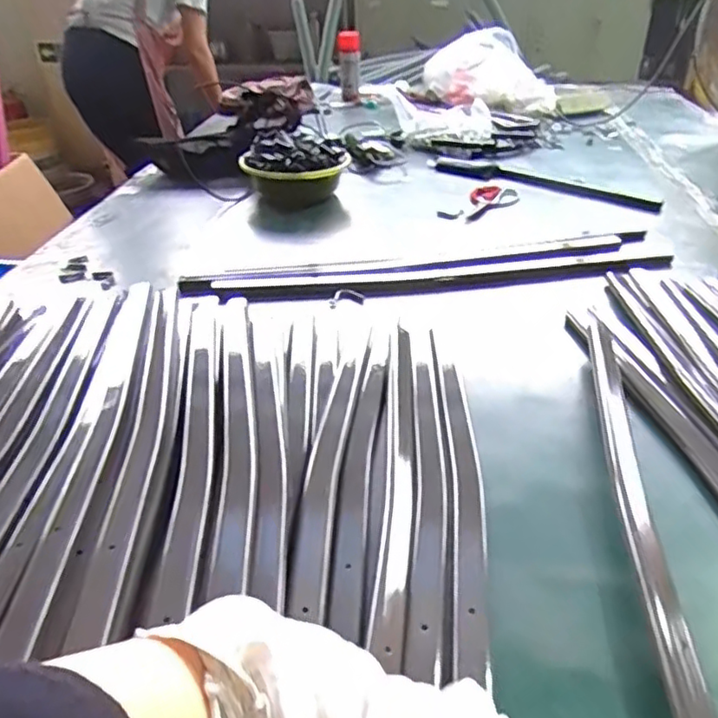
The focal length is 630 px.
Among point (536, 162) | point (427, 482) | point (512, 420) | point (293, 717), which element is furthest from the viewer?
point (536, 162)

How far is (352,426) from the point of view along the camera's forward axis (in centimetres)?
65.8

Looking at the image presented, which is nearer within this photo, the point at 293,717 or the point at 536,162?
the point at 293,717

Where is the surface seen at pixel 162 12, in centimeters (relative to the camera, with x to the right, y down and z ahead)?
(-68.4, -120.6, 220.4)

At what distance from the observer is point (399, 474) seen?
0.594m

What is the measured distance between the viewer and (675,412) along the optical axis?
0.649m

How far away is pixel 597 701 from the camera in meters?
0.433

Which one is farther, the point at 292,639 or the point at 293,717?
the point at 292,639

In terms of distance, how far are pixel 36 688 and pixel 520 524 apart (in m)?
0.421

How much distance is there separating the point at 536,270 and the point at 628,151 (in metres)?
0.840

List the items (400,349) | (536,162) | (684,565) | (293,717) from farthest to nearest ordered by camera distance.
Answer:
1. (536,162)
2. (400,349)
3. (684,565)
4. (293,717)

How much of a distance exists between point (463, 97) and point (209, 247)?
1218 millimetres

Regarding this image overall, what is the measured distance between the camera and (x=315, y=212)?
1.292 metres

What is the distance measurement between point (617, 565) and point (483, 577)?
0.389ft

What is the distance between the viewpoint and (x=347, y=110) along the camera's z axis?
216.6 cm

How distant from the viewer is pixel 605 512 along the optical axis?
1.903 feet

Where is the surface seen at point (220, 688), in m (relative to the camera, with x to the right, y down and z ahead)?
(-0.063, 0.150, 0.287)

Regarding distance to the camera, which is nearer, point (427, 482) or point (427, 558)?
point (427, 558)

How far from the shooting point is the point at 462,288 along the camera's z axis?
0.960 meters

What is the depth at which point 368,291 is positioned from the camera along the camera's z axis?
0.945 m

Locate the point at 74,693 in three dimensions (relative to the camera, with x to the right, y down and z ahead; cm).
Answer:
(-10.9, 12.8, 24.3)

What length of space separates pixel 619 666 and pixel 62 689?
381 mm

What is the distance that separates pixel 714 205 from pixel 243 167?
3.080ft
